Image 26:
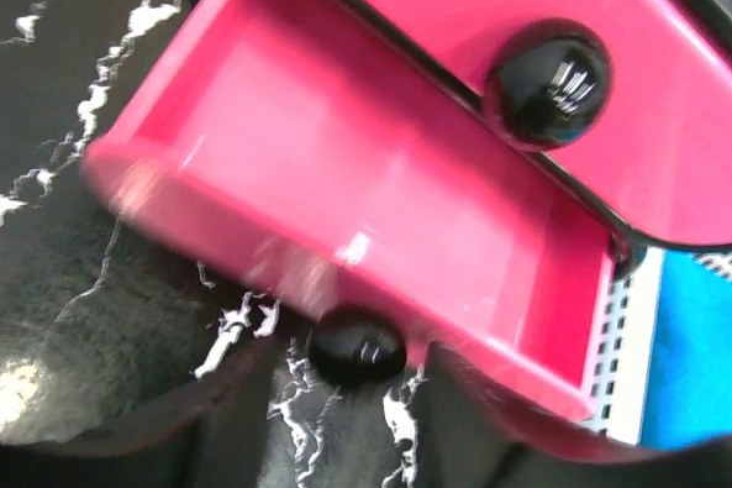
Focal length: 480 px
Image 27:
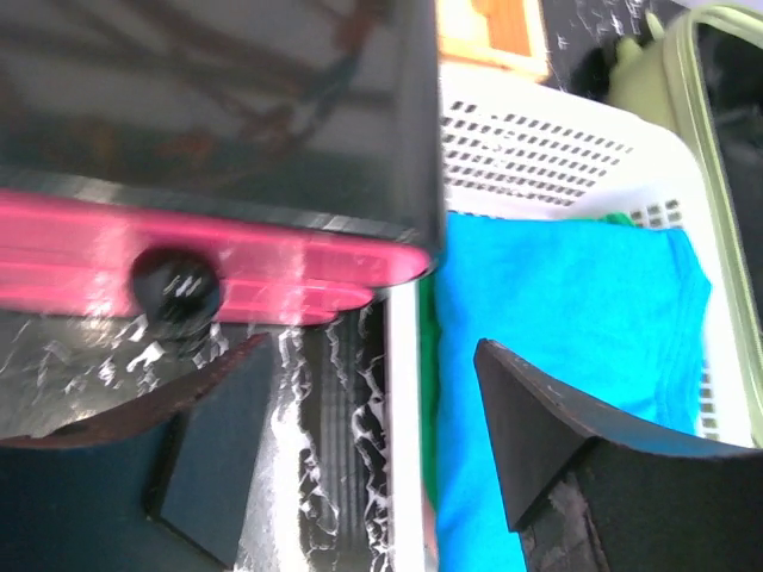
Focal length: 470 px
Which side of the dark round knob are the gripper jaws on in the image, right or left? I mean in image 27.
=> Right
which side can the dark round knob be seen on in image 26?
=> Right
